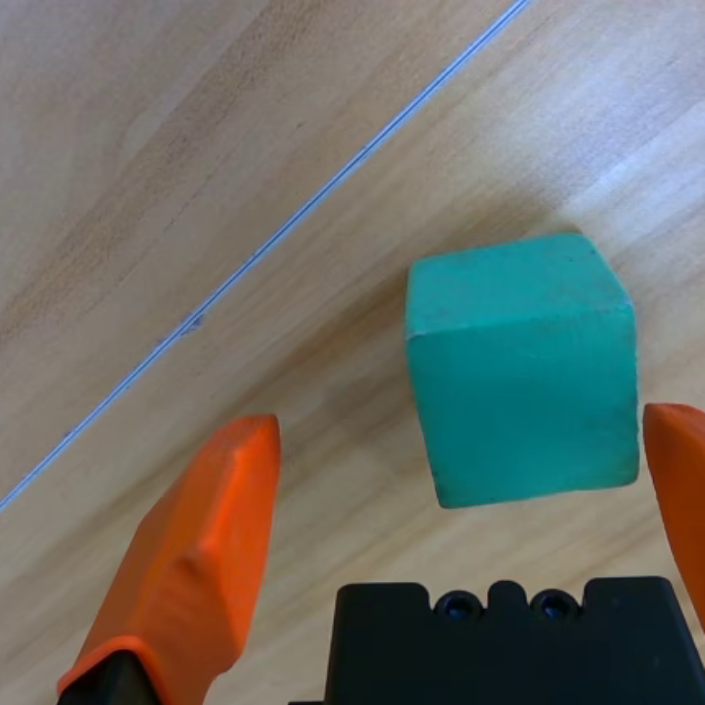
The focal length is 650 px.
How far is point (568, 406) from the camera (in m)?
0.116
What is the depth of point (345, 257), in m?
0.147
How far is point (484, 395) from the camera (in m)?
0.116
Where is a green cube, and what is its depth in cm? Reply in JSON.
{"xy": [520, 327], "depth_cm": 10.9}
